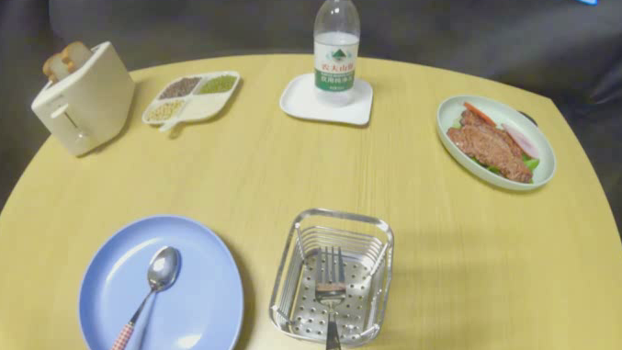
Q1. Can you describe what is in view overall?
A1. A light wooden table is set with several food and kitchen items against a dark background. There is a toaster with bread, a divided dish, a bottle on a white tray and a plate of meat towards the back. Nearer the camera are a blue plate with a spoon on it and a metal basket with a fork.

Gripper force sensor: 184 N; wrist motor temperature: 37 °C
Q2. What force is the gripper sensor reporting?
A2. 184 N

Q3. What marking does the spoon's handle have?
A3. The handle has a red and white checked pattern.

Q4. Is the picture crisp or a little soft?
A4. It is a little soft, with fine details such as the small print blurred.

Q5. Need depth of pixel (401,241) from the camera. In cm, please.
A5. About 30.7 centimetres

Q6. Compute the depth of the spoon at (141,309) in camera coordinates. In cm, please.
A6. About 25.9 centimetres

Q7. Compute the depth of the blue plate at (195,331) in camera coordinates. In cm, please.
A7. About 24.7 centimetres

